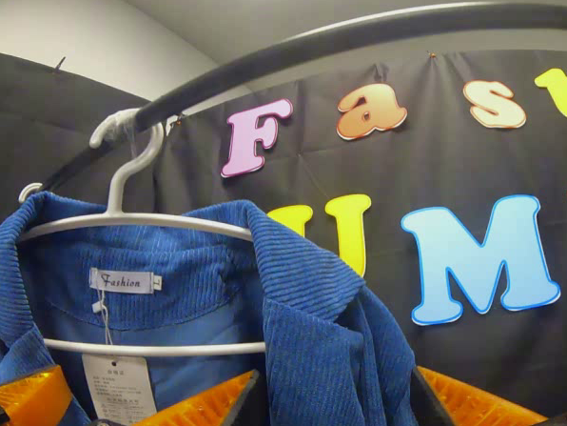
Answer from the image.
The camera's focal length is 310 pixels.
How much farther from the viewer is the spot at pixel (426, 339) than the spot at pixel (338, 29)? In cm, please. Leave out the unit.
43.5
How far is the spot at pixel (239, 285) from me, looking through this camera? In cm, please. Leave out the unit.
19.6
For the log: distance between the spot at pixel (239, 285) and the spot at pixel (270, 9)? In cm, please. Leave out the unit.
243.1
At what distance from the camera does the spot at pixel (270, 9) appear? In cm, please. Leave out the unit.
182.8
